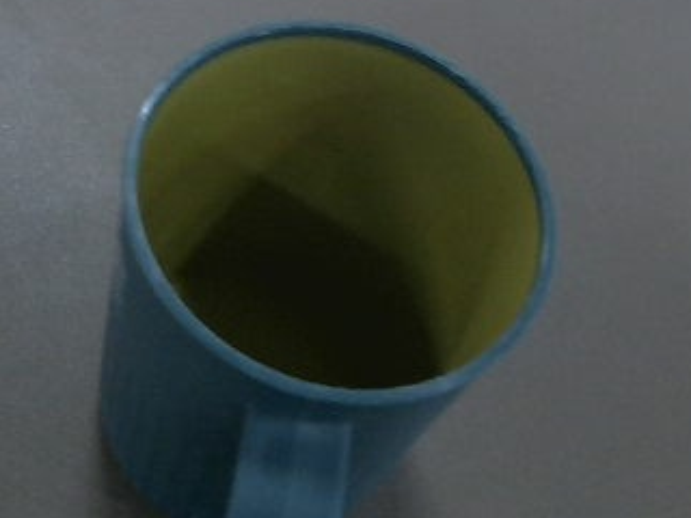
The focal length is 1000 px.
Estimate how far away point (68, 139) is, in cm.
29.3
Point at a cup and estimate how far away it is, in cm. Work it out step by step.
Location: (340, 212)
Opposite edges: (132, 480), (450, 66)
Size in pixels = sqrt((450 - 132)^2 + (480 - 66)^2) = 522 px
Real size: about 11.6 cm
Depth = focal length * real size / size in pixels = 1000 * 11.6 / 522 = 22.2 cm
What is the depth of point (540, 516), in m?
0.26
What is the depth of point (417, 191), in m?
0.23
